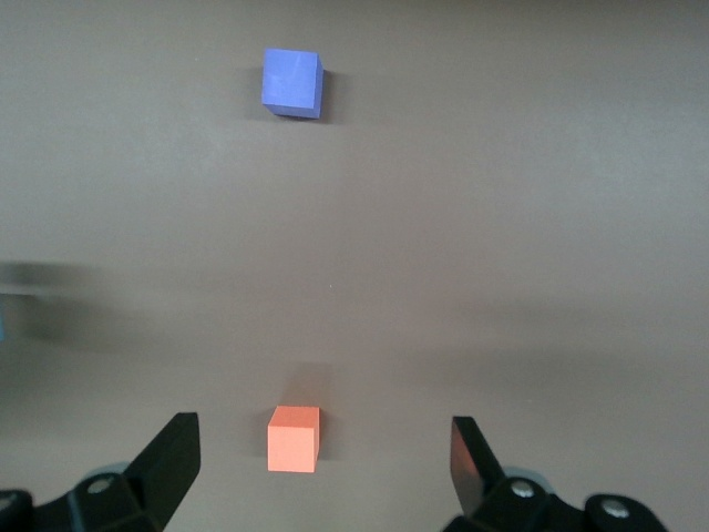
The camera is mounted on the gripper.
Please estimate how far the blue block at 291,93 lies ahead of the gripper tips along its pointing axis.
approximately 344 millimetres
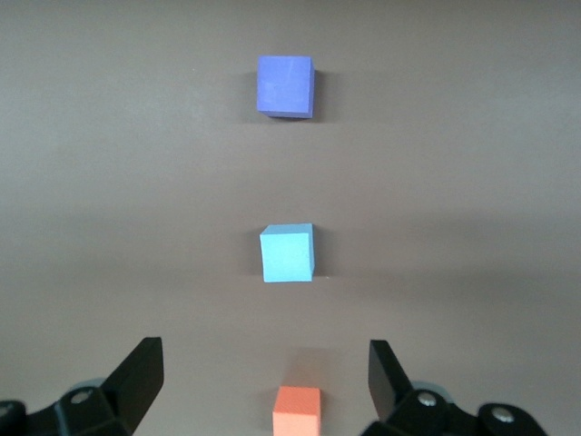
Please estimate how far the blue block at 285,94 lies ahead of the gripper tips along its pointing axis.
approximately 252 millimetres
